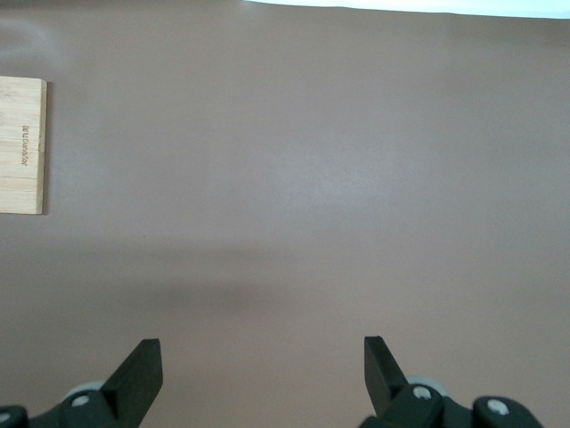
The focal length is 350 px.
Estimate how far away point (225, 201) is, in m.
0.63
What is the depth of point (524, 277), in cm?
63.7
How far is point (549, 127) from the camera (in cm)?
62.8
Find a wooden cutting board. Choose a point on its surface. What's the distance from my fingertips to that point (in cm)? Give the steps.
Where the fingertips would meet: pixel (264, 341), depth ≈ 16.4 cm
Wooden cutting board: pixel (22, 95), depth ≈ 59.8 cm
Ahead = object depth − fingertip depth = 59.8 − 16.4 = 43.4 cm
Right of the fingertips ≈ -45.2 cm
Down from the fingertips ≈ -26.9 cm
Straight-line distance = √(ahead² + right² + down²) = √(43.4² + (-45.2)² + (-26.9)²) = 68.2 cm
